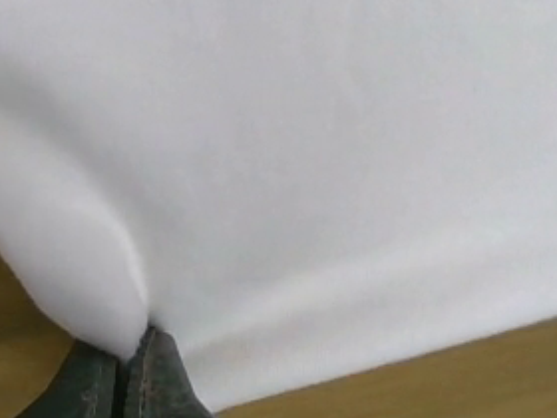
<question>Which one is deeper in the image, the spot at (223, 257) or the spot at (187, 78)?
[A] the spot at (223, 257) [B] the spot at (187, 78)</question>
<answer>A</answer>
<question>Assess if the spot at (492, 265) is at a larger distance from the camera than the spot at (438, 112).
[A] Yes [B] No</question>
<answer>A</answer>
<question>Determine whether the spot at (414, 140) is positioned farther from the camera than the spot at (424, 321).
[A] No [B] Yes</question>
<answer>A</answer>
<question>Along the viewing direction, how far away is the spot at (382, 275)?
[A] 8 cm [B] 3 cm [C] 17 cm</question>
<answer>C</answer>
